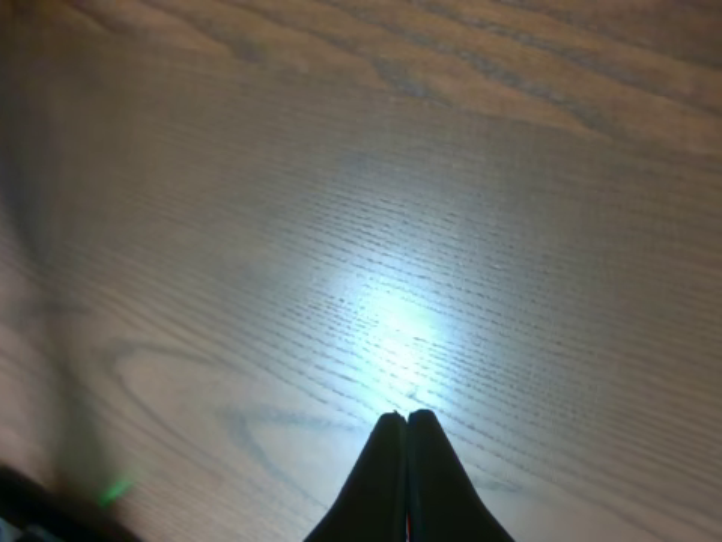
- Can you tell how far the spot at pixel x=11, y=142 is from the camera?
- about 340 mm
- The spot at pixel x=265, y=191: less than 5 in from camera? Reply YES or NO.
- NO
